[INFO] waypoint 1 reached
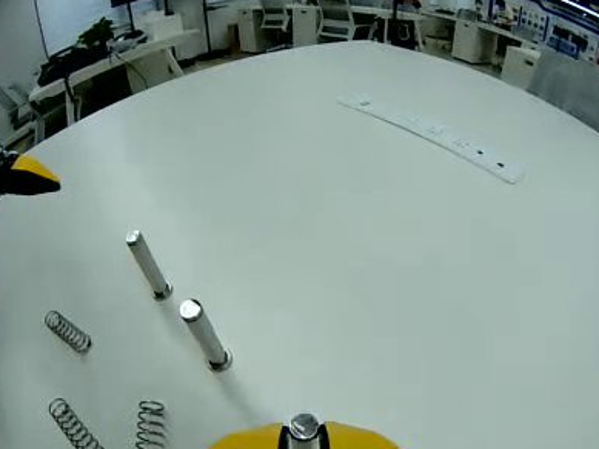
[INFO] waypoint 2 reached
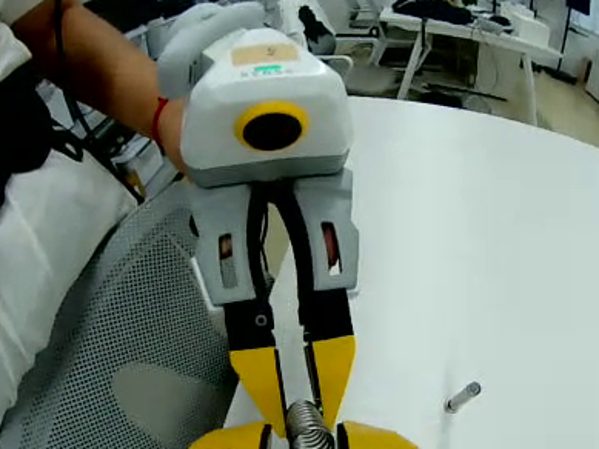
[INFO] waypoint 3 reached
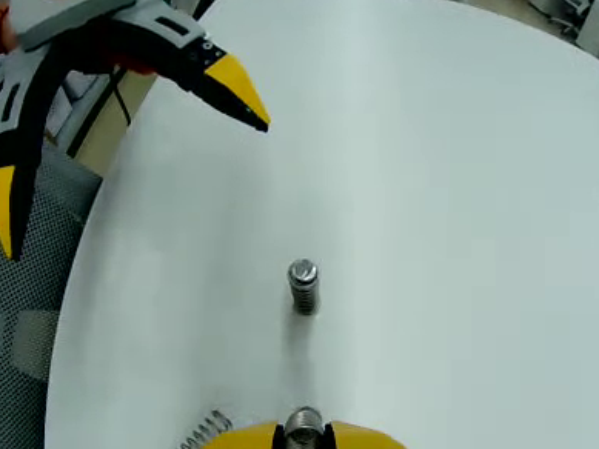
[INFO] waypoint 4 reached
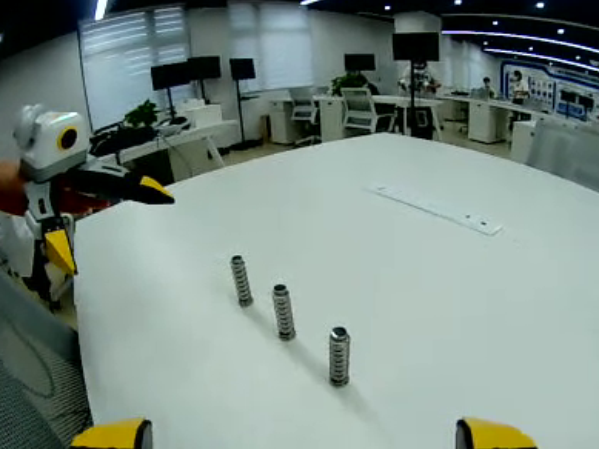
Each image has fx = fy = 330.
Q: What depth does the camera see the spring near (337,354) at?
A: approx. 9.0 inches
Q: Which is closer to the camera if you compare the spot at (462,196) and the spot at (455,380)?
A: the spot at (455,380)
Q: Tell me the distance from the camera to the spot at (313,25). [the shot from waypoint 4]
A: approx. 203.0 inches
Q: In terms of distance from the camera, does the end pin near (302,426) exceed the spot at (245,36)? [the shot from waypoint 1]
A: no
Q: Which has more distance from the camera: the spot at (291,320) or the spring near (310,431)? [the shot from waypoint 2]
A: the spot at (291,320)
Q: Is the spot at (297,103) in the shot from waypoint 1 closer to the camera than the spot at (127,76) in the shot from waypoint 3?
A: yes
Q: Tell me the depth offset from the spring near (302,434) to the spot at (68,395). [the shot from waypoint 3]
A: approx. 3.1 inches
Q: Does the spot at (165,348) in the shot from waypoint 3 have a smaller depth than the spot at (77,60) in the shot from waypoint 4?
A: yes
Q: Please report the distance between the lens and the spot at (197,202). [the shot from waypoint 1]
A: approx. 12.3 inches
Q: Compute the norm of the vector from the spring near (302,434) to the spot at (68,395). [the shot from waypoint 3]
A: approx. 8.1 inches
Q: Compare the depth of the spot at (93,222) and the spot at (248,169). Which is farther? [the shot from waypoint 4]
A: the spot at (248,169)
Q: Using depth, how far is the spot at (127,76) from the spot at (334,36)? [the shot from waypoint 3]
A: approx. 77.4 inches
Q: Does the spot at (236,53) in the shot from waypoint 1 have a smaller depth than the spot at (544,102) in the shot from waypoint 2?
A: no
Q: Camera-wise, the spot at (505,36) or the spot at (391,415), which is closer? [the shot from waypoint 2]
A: the spot at (391,415)
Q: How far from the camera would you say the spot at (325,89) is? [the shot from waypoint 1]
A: approx. 22.0 inches
